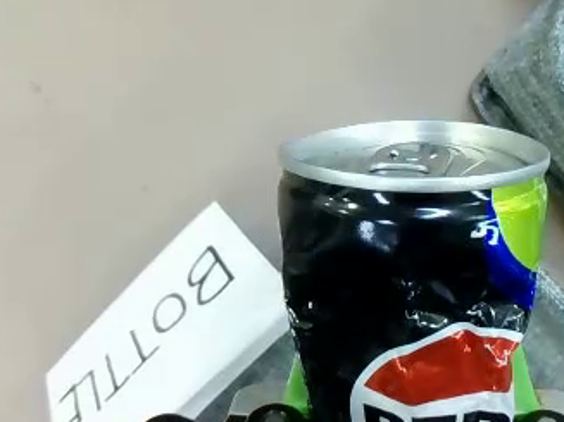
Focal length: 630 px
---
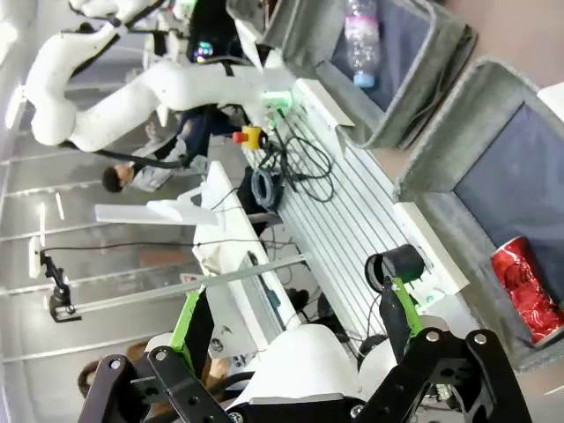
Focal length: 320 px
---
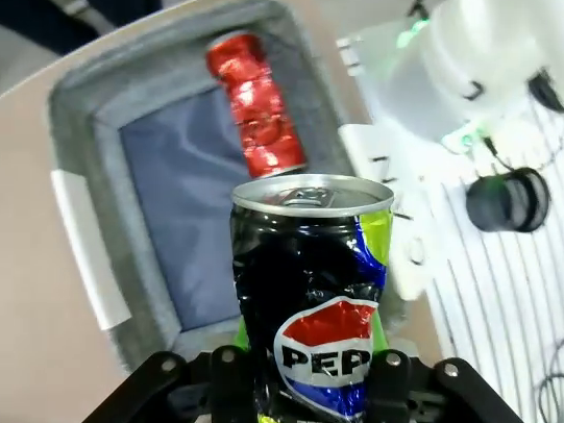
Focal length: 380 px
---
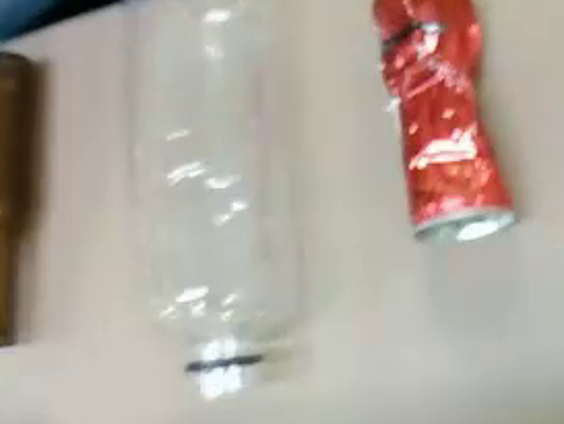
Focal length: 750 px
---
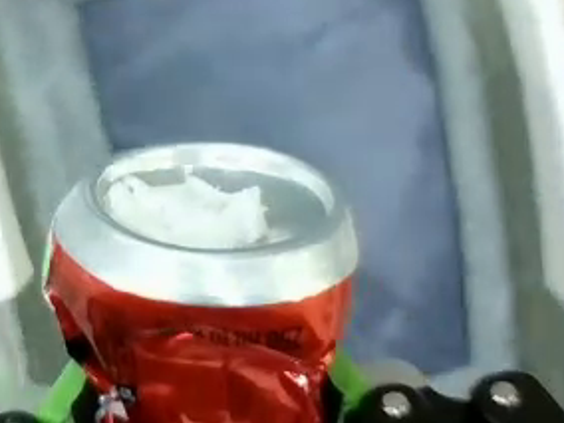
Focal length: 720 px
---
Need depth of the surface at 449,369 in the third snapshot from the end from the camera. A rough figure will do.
approx. 101mm

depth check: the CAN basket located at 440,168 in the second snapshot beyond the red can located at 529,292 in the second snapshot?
yep

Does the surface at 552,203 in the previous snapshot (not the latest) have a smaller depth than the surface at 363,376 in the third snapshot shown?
nope

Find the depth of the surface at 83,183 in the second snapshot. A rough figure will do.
approx. 2760mm

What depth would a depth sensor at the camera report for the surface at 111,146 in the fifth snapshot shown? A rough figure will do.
approx. 345mm

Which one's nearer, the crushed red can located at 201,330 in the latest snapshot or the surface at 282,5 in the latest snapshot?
the crushed red can located at 201,330 in the latest snapshot

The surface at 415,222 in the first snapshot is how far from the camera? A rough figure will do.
approx. 94mm

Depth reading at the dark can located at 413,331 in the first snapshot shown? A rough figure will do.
approx. 98mm

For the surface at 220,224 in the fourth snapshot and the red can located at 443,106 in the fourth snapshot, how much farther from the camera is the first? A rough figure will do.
approx. 68mm

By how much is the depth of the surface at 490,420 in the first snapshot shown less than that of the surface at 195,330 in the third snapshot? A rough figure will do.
242mm

